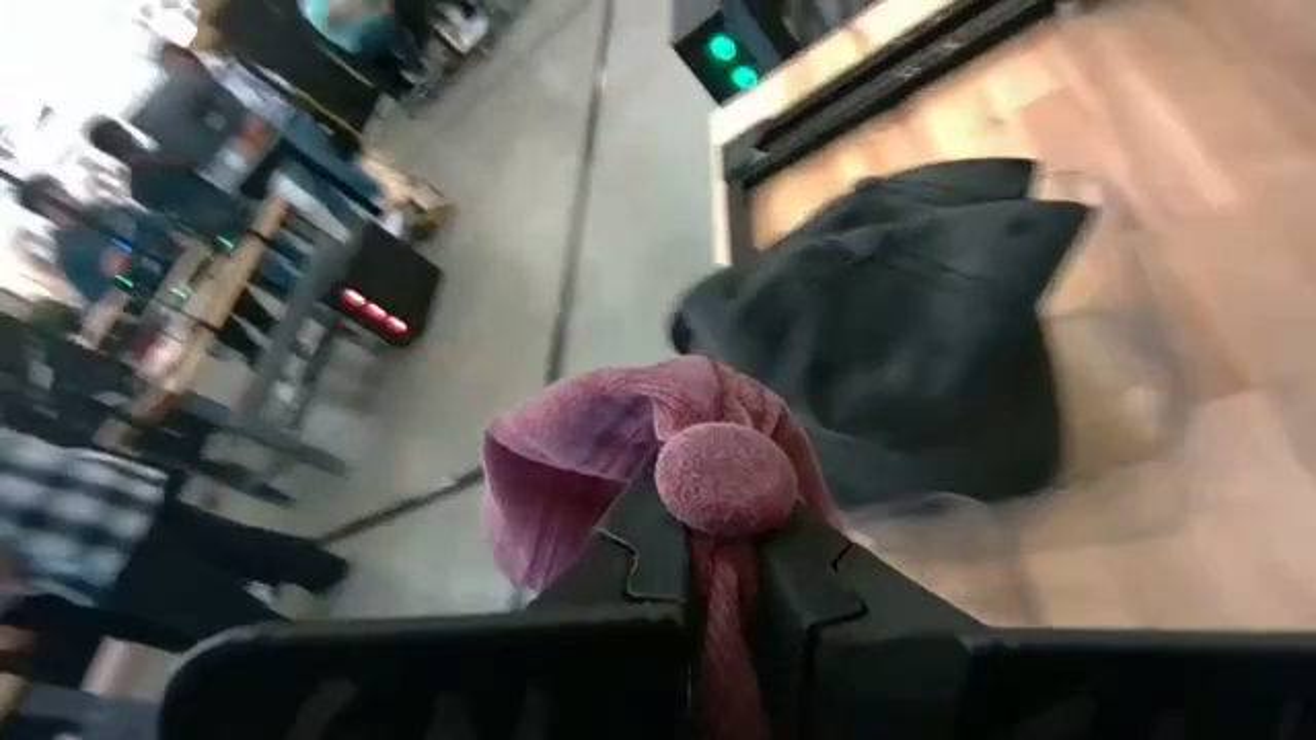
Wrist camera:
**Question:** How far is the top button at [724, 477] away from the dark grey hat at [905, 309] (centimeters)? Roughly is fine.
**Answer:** 27 centimeters

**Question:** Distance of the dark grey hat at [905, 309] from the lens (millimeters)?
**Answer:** 323 millimeters

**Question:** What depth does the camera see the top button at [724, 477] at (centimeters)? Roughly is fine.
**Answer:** 8 centimeters

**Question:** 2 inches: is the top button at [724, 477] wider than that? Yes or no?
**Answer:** no

